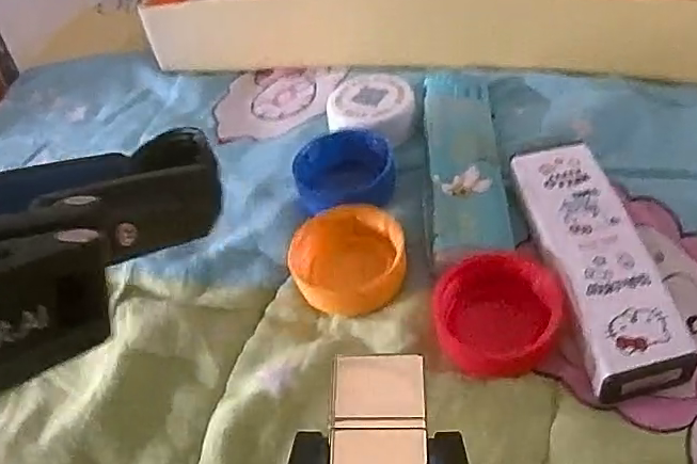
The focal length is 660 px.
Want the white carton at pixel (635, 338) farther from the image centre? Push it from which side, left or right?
Left.
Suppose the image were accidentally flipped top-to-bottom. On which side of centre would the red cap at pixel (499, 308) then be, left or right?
Right.
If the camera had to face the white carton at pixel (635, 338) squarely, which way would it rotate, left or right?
Right.
